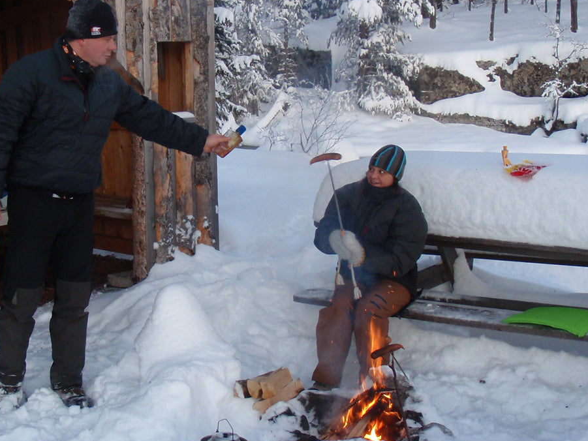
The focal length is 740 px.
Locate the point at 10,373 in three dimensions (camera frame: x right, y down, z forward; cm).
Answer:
(-161, 87, 412)

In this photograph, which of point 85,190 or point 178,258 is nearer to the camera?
point 85,190

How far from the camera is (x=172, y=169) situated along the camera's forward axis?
632 cm

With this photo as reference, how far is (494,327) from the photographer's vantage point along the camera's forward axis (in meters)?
4.69

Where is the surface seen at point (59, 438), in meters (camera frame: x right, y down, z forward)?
(-1.20, 1.12, 3.76)

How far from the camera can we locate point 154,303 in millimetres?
4805

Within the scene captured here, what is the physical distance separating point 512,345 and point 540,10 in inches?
1038

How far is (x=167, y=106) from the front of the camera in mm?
6537

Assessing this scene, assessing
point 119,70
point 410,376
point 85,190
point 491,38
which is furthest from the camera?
point 491,38

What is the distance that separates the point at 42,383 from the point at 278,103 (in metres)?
17.0

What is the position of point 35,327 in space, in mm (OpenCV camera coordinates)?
(-1970, 815, 5539)

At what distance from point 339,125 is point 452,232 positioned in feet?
51.2

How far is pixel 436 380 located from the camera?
15.5 ft

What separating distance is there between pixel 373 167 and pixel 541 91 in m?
18.7

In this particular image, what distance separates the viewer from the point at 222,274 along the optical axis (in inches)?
238

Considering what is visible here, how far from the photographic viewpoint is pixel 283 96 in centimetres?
2128

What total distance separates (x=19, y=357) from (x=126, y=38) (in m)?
2.83

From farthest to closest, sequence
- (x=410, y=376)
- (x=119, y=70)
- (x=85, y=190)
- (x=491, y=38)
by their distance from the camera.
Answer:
(x=491, y=38) → (x=119, y=70) → (x=410, y=376) → (x=85, y=190)

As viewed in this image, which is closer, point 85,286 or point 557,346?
point 85,286

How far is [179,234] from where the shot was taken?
636 centimetres

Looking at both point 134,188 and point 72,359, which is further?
point 134,188

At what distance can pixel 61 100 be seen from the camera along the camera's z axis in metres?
3.87

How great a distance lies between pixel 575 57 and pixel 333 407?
1990 centimetres
